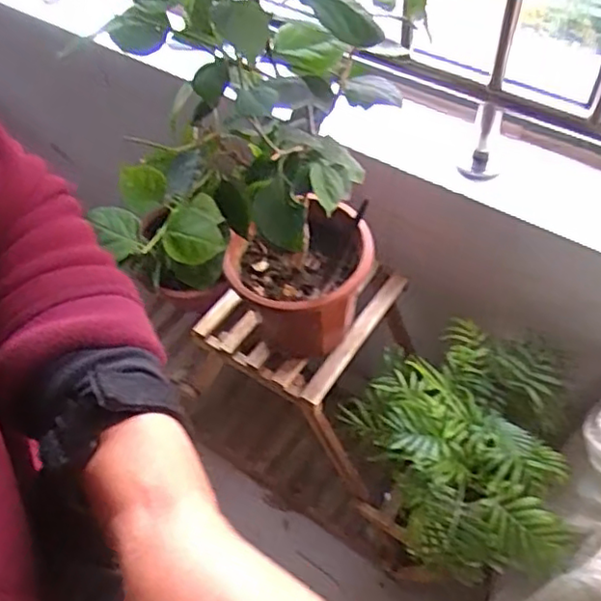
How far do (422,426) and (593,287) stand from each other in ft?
0.915

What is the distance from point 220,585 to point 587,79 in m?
1.226

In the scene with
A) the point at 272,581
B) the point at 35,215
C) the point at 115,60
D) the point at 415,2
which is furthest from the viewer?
the point at 115,60

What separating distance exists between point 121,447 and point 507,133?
0.799 metres

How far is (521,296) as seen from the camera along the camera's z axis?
35.30 inches

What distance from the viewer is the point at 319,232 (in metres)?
0.863

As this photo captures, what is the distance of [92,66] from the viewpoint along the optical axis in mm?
1127

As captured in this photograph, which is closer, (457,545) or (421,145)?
(457,545)

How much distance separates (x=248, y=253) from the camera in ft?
2.713

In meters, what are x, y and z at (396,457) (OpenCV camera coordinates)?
(0.119, 0.193, 0.791)

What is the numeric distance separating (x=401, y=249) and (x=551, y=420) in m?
0.317

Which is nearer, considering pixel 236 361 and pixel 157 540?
pixel 157 540

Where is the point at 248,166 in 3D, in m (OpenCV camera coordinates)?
(-0.056, -0.143, 0.670)

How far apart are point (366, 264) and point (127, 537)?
56.9cm

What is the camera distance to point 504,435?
80.0 centimetres

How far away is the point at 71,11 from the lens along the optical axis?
1.194m

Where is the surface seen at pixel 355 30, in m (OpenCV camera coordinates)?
(0.049, -0.242, 0.556)

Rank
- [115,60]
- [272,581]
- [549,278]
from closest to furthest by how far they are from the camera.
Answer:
[272,581]
[549,278]
[115,60]

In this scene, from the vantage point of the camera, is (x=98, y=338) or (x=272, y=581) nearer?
(x=272, y=581)

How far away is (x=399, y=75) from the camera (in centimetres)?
82.6

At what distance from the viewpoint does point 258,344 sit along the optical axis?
88.2 cm

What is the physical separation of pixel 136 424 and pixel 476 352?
66.1 cm

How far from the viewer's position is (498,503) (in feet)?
2.478
